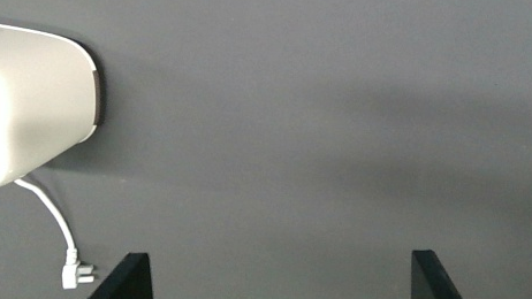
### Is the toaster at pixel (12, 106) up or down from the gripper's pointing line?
up

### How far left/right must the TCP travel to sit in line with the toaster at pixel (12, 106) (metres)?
0.263 to the left

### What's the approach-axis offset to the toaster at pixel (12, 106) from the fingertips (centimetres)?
24.3

